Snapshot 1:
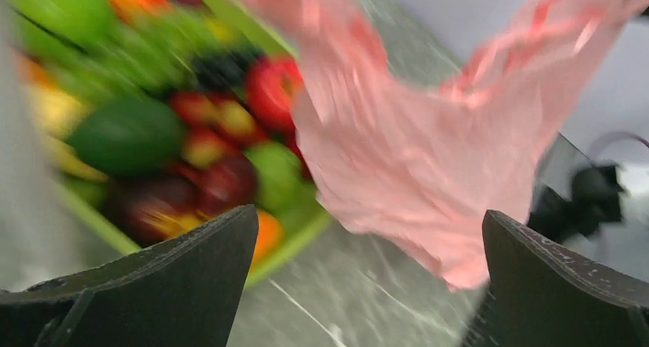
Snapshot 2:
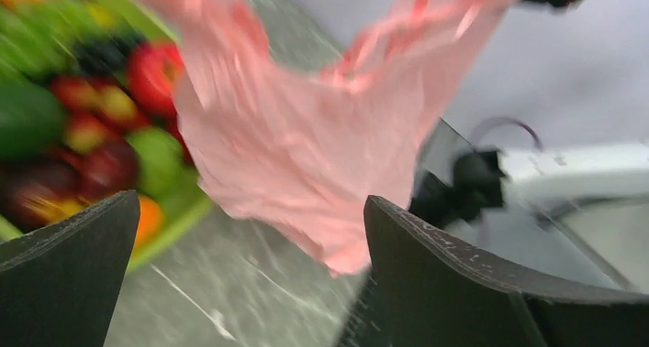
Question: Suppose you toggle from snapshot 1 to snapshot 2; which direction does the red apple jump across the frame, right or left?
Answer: left

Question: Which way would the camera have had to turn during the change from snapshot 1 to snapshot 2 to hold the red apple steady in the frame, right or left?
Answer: left

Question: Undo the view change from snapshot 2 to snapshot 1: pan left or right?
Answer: right

